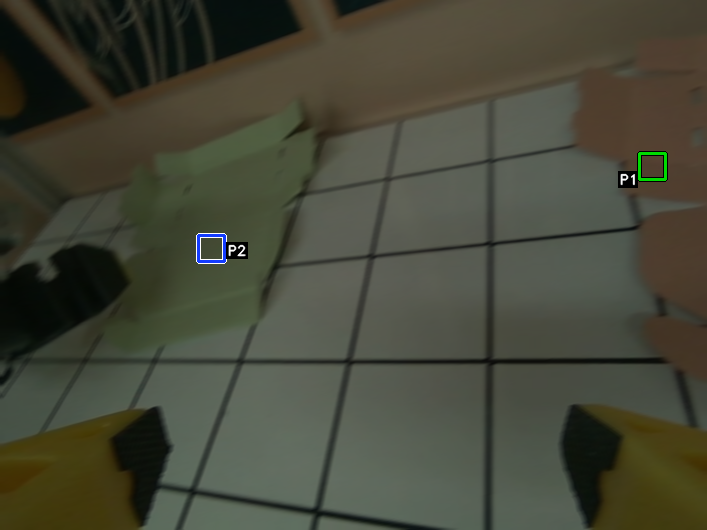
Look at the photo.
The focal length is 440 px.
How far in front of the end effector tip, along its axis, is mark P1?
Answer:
25.4 cm
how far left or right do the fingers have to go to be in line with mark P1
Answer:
right: 21.9 cm
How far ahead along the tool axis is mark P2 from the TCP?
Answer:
37.2 cm
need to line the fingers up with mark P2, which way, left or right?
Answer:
left
